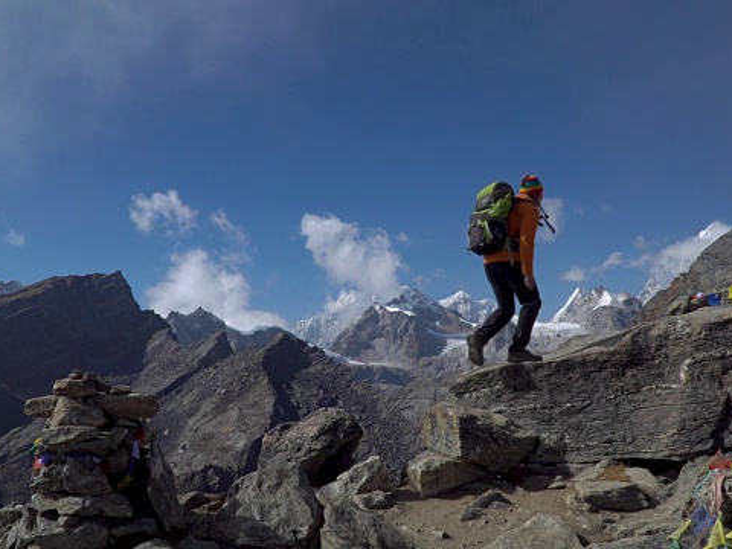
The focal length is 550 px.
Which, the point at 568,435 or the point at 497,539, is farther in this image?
the point at 568,435

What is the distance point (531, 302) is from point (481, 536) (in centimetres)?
487

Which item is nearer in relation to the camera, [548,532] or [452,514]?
[548,532]

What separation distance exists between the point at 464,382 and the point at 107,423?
8011 millimetres

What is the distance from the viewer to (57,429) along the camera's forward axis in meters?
9.84

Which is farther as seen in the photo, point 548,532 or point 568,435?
point 568,435

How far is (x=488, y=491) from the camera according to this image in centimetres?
1088

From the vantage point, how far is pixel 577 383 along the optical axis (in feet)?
41.0

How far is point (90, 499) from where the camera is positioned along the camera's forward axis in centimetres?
937

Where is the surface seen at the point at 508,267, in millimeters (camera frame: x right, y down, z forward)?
(3002, -144, 11896)

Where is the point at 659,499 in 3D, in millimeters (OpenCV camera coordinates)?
(5063, 3894, 9862)

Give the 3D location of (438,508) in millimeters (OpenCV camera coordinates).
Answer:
(1405, 4584, 10926)

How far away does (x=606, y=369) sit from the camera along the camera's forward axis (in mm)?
12374

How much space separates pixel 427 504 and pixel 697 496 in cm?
485

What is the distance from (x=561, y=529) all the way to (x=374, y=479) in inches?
190

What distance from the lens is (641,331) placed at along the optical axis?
12632 mm

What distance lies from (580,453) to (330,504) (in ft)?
18.3

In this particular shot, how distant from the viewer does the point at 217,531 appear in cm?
973

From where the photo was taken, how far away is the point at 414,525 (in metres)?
10.3

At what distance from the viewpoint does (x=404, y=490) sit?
39.9ft

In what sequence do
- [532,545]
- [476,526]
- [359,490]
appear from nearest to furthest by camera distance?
[532,545] < [476,526] < [359,490]

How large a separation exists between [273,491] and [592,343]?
8554mm

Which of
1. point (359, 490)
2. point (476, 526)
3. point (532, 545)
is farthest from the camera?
point (359, 490)
